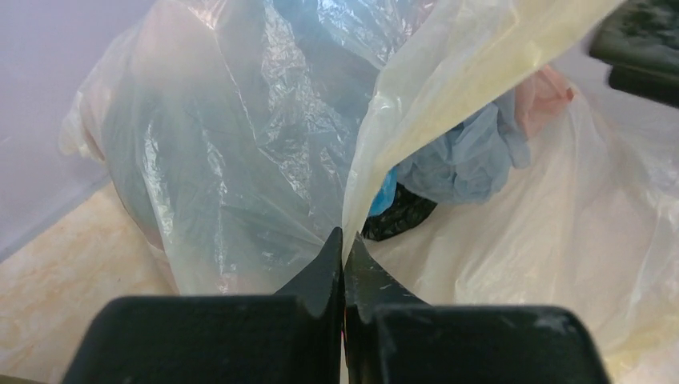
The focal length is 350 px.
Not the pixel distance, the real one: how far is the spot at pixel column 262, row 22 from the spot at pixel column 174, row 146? 7.8 centimetres.
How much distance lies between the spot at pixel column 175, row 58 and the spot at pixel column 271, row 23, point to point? 5.3 centimetres.
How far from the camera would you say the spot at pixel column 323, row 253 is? 11.3 centimetres.
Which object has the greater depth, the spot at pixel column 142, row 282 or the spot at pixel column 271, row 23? The spot at pixel column 142, row 282.
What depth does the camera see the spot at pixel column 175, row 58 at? 18.0 centimetres.
